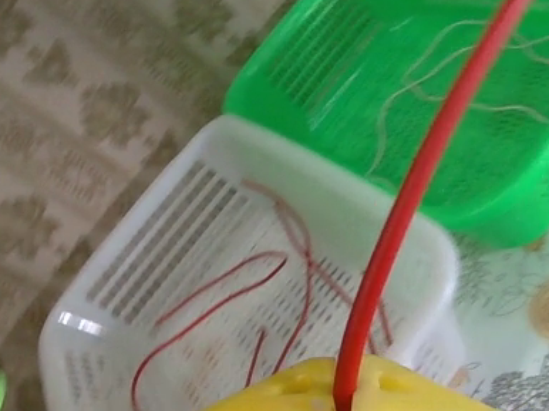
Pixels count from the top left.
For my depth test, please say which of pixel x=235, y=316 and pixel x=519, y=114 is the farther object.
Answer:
pixel x=235, y=316
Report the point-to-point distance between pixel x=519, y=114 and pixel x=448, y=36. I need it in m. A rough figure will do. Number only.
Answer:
0.15
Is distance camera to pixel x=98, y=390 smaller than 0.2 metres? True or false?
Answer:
False.
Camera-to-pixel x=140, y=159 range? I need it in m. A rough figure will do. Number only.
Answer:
0.60
